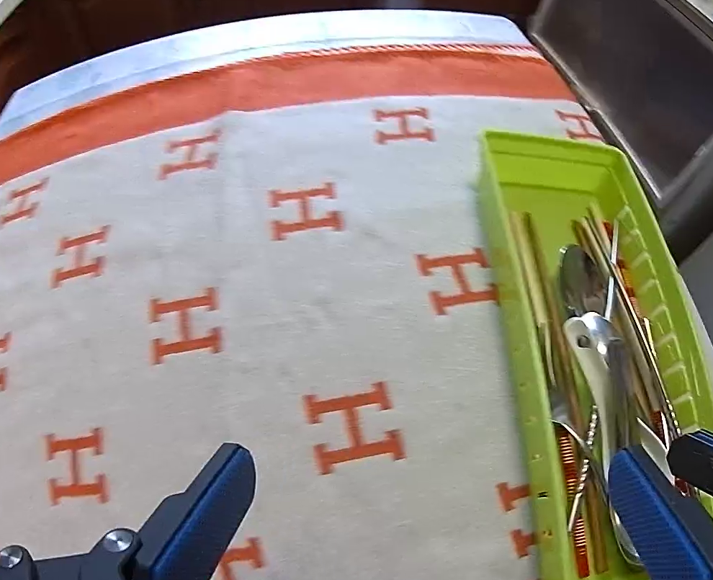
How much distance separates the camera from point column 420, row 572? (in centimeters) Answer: 18.6cm
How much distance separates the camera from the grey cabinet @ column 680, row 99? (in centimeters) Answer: 51.7cm
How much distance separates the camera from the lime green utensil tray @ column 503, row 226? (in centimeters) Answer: 24.0cm
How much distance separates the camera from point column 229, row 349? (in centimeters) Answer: 24.6cm
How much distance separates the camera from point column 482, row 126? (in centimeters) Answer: 34.6cm
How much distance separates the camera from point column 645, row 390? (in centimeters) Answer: 22.5cm
